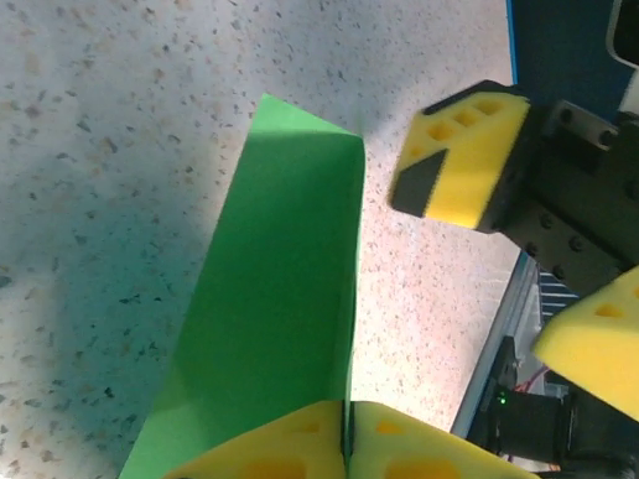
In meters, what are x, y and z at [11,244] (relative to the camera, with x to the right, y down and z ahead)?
(-0.071, 0.001, 0.115)

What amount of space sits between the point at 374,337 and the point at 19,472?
18.4 centimetres

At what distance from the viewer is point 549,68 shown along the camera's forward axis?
0.599m

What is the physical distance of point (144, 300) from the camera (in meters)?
0.145

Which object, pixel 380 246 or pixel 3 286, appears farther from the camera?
pixel 380 246

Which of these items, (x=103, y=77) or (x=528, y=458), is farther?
(x=528, y=458)

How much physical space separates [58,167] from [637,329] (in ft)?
0.482

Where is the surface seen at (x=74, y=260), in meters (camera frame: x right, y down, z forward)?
(-0.063, 0.006, 0.127)

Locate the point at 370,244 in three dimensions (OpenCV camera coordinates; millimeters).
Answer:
(28, 3, 265)

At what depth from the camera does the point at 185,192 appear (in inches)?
6.19

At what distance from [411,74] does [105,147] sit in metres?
0.226

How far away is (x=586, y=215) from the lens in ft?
0.603

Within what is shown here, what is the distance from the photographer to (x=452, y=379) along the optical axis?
38.7cm

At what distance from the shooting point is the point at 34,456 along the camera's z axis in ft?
0.389

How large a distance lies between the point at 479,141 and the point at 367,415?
0.125 m

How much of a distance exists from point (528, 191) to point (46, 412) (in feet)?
0.632

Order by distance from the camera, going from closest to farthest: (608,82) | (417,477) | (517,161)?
(417,477) → (517,161) → (608,82)

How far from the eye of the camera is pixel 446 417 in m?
0.377

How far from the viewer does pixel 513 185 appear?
0.203m

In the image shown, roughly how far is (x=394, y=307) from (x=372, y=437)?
221 millimetres

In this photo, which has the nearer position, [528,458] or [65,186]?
[65,186]

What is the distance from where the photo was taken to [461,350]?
15.97 inches

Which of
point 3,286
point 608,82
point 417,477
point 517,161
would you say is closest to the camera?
point 417,477
